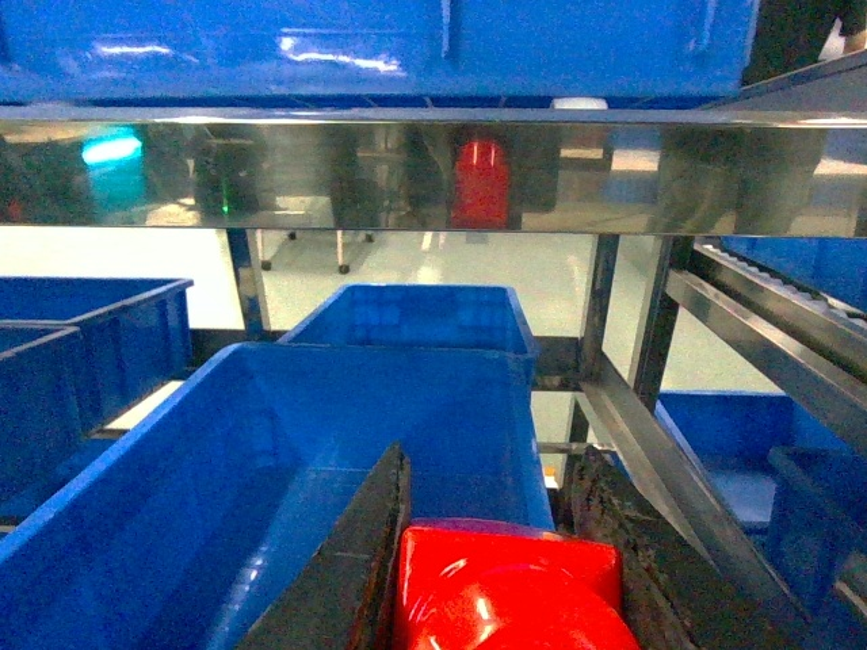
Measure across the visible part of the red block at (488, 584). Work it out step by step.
Real span ≈ 3.2 cm
Edges: (397, 584), (619, 584)
Span in pixels = 619 − 397 = 222 px
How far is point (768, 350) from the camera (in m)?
0.605
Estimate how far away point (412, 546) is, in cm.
7.8
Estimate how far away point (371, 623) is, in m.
0.068
